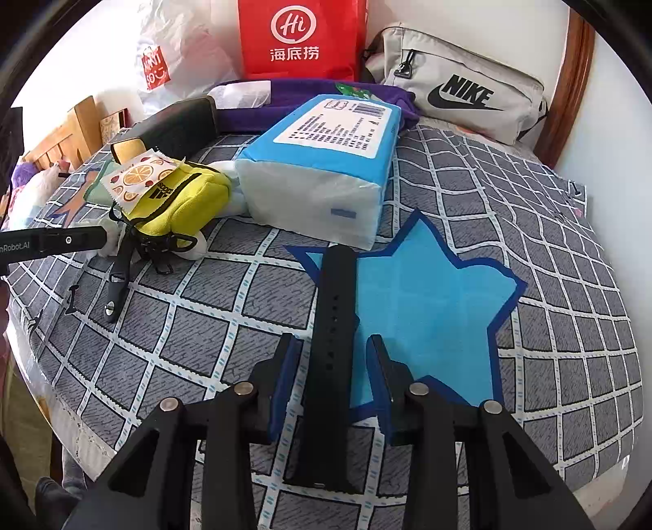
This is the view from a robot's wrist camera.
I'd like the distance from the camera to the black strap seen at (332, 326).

roughly 11.9 centimetres

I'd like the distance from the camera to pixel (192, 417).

roughly 6.0 centimetres

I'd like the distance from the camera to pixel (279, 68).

roughly 35.2 centimetres

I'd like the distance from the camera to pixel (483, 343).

roughly 12.1 centimetres

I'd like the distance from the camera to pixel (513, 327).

roughly 12.6 centimetres

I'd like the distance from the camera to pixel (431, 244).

roughly 16.7 centimetres

